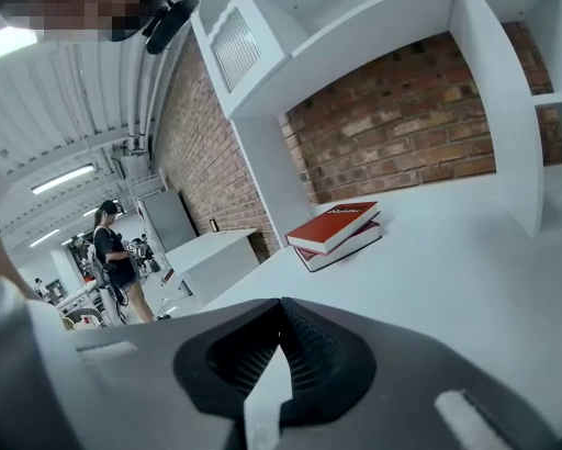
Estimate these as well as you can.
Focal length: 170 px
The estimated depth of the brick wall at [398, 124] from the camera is 16 inches.
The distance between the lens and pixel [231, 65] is 14 inches.
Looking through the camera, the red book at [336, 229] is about 15 inches away.
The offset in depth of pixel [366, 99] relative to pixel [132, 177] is -84 inches.
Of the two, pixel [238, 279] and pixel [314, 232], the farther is pixel [238, 279].
